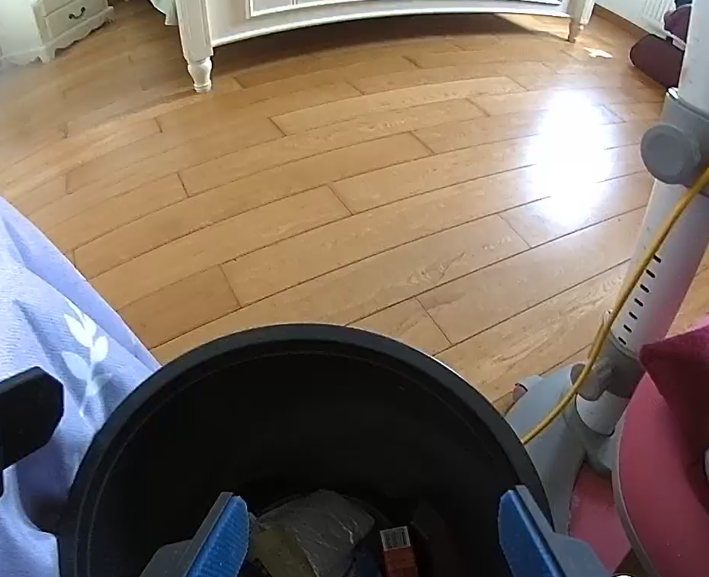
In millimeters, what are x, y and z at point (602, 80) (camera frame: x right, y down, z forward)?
(1040, -959, 1699)

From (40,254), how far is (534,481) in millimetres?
323

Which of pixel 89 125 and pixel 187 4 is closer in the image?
pixel 187 4

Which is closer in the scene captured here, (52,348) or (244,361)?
(52,348)

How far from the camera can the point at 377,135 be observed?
1.20 meters

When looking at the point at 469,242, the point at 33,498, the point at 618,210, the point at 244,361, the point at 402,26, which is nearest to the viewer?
the point at 33,498

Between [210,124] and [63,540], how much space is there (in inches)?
48.74

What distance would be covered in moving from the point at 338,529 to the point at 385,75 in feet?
4.62

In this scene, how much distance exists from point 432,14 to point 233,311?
186.3cm

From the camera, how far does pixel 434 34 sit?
177.8cm

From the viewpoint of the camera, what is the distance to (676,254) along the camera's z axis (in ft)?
1.17

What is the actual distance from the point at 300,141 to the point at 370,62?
58.6 cm

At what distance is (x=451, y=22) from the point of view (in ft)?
6.27

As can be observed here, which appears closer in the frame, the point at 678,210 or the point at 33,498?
the point at 33,498

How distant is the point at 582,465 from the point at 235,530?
1.917ft

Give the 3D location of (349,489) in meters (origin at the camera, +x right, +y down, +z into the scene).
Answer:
(-0.006, 0.202, 0.445)

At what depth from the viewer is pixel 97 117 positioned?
133.4cm

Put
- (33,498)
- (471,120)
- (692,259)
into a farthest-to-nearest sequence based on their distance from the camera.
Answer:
(471,120) → (692,259) → (33,498)

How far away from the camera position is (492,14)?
209.1 centimetres

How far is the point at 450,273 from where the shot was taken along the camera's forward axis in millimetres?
897

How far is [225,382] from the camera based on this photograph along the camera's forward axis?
11.07 inches

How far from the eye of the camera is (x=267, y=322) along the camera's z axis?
0.81 metres

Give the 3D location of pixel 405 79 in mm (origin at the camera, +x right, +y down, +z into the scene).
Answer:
(160, -700, 1447)
